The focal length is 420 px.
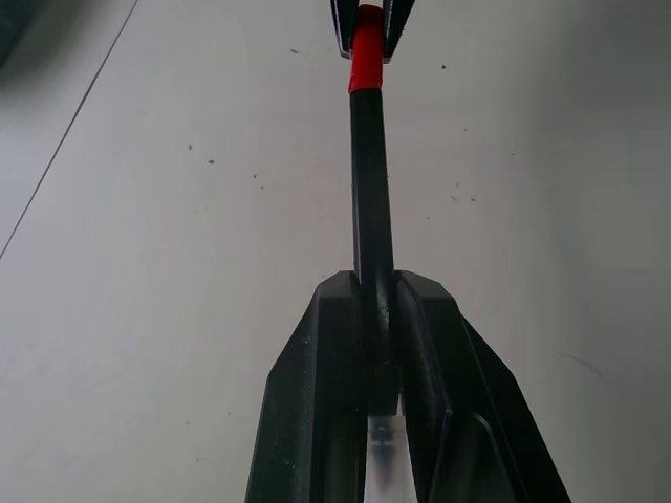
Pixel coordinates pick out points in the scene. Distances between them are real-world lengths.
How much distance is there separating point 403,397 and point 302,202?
0.364 feet

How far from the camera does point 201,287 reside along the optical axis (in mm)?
168

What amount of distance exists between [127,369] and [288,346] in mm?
118

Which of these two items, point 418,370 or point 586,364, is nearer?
point 418,370

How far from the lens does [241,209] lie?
18.2 centimetres

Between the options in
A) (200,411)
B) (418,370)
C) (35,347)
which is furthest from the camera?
(35,347)

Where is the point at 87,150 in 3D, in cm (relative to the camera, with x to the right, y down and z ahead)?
(-13.7, -5.7, 22.7)

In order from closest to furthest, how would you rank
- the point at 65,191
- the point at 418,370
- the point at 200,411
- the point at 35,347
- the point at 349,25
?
1. the point at 418,370
2. the point at 349,25
3. the point at 200,411
4. the point at 35,347
5. the point at 65,191

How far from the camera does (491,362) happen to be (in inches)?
2.63

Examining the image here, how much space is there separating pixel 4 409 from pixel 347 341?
175 mm

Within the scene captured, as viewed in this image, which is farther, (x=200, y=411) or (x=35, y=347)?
(x=35, y=347)

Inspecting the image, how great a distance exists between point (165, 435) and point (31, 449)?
0.057 m

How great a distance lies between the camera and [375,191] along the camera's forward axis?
9.7cm

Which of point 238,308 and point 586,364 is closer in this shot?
point 586,364

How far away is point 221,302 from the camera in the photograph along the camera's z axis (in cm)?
16.2

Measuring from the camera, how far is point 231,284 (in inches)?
6.51

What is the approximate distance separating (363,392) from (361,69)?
8.4 cm

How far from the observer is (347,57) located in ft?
0.388

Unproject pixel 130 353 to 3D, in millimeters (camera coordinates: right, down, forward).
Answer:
(-81, 40, 162)

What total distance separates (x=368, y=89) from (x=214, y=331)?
0.340 ft

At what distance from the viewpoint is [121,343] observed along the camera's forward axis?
0.165 meters

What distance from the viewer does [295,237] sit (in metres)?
0.169

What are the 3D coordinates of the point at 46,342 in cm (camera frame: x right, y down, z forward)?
(-12.4, 3.8, 17.5)
